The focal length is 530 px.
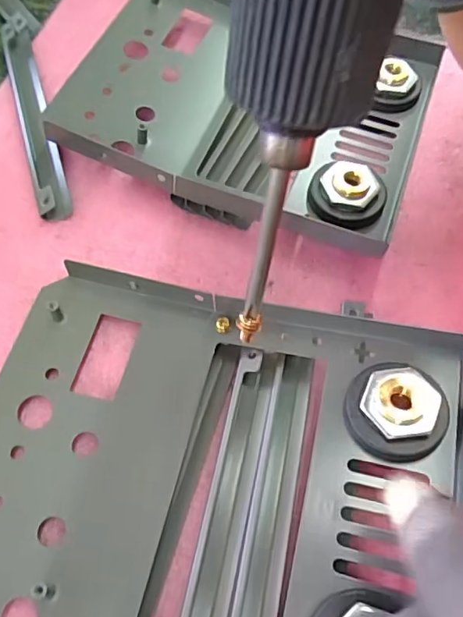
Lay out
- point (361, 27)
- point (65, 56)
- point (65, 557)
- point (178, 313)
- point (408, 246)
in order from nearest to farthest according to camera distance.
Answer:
point (361, 27) → point (65, 557) → point (178, 313) → point (408, 246) → point (65, 56)

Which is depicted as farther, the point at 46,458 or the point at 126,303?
the point at 126,303

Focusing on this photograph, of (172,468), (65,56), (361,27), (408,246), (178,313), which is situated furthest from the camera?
(65,56)

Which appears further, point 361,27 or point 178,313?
point 178,313

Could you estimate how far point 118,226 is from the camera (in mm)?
278

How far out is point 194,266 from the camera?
0.27 meters

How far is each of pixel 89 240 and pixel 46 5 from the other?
204 mm

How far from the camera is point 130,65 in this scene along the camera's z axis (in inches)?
12.23

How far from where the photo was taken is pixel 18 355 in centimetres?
23.3

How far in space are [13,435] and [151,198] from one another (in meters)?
0.14

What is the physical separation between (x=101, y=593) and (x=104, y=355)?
9.8cm

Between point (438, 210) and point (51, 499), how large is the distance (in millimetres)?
241

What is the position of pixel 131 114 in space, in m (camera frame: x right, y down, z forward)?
(-0.055, -0.107, 0.293)

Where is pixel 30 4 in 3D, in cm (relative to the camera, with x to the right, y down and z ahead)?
(-13.8, -20.9, 36.4)

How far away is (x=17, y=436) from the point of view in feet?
0.71

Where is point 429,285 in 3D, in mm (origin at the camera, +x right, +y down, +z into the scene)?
(98, -11, 271)

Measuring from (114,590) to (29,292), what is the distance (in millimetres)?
138

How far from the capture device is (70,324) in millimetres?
242

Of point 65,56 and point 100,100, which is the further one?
point 65,56

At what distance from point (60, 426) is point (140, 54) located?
223 millimetres

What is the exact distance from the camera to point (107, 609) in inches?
7.46

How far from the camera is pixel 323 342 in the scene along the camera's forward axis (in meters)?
0.23

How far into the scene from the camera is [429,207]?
0.30m
